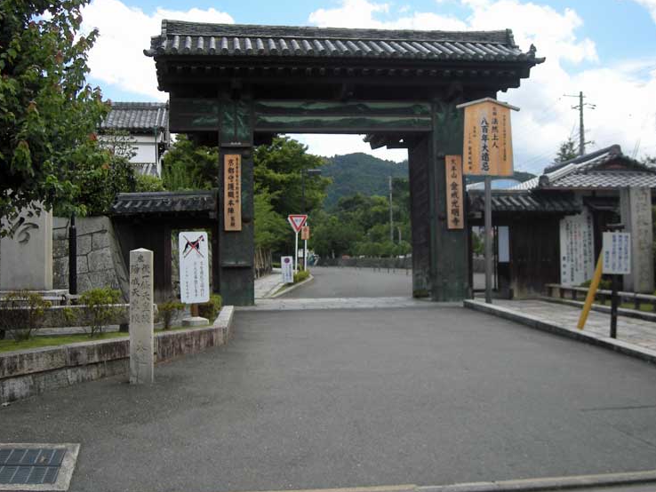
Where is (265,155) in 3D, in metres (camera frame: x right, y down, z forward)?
(-3.75, -5.41, 36.64)

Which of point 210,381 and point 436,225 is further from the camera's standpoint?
point 436,225

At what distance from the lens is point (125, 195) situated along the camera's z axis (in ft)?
52.2

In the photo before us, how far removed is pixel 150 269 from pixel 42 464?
9.40 feet

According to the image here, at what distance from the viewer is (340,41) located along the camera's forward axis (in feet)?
53.9

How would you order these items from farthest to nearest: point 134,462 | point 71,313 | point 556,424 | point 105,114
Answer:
point 71,313 > point 105,114 > point 556,424 > point 134,462

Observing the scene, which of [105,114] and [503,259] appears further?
[503,259]

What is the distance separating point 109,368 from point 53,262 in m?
8.62

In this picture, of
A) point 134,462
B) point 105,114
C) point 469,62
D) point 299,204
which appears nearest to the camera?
point 134,462

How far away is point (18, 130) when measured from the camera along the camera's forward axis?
6.05 meters

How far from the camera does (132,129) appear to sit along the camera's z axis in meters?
34.4

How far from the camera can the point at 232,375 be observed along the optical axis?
775cm

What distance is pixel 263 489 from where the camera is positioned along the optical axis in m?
4.41

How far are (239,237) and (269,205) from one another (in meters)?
18.2

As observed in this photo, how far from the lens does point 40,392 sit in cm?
674

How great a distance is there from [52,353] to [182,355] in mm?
2247

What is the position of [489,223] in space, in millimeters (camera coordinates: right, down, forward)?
(3893, -549, 14772)

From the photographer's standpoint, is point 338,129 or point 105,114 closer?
point 105,114

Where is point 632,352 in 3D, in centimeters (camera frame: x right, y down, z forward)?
(434, 151, 876)

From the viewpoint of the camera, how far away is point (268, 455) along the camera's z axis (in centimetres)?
504

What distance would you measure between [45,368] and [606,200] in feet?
51.5

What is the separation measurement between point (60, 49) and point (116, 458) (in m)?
4.28

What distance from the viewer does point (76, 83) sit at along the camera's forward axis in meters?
6.75
